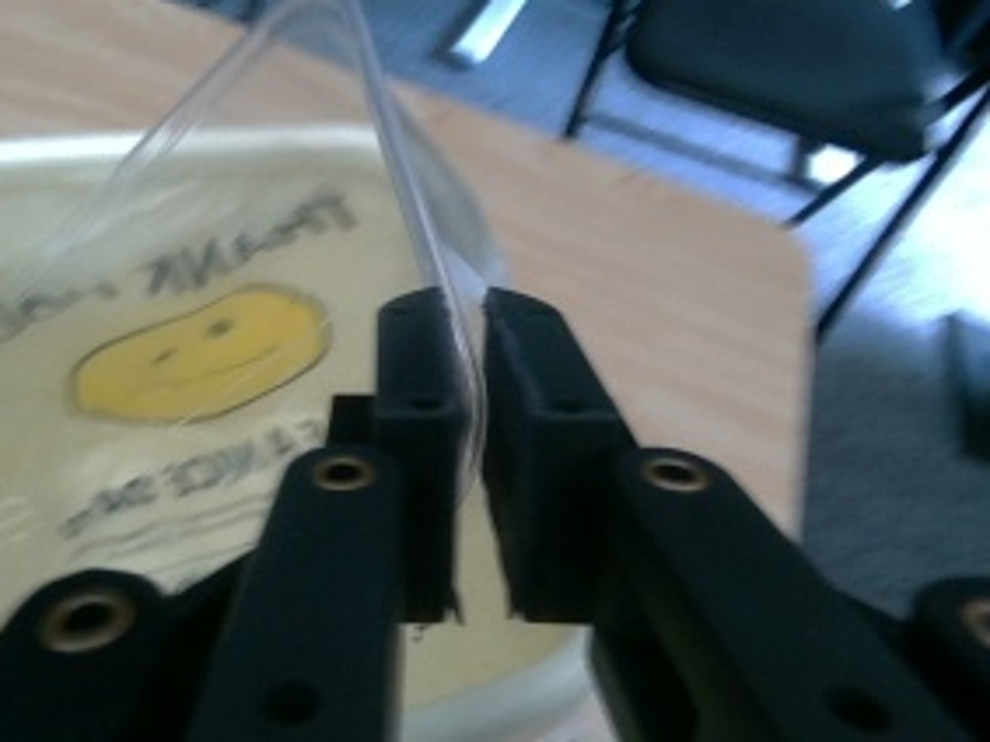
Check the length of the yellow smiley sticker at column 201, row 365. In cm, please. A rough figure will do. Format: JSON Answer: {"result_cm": 9}
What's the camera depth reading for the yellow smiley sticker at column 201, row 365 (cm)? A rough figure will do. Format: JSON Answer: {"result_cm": 27}
